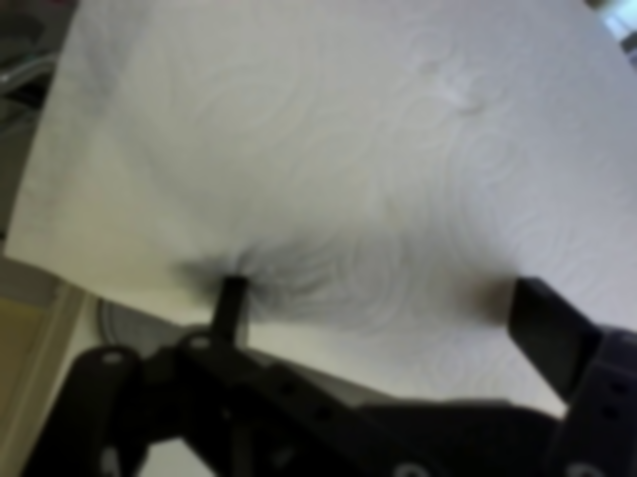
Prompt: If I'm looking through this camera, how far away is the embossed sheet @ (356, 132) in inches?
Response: 5.6 in

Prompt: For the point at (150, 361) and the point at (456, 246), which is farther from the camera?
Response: the point at (456, 246)

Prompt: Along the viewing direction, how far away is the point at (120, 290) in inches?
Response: 5.8 in

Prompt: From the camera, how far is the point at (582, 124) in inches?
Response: 6.3 in

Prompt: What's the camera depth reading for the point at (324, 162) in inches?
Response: 5.6 in

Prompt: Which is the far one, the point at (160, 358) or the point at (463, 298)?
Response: the point at (463, 298)

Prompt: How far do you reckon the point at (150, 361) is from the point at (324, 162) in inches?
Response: 2.8 in

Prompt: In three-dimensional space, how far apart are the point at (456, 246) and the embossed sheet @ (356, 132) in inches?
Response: 1.9 in

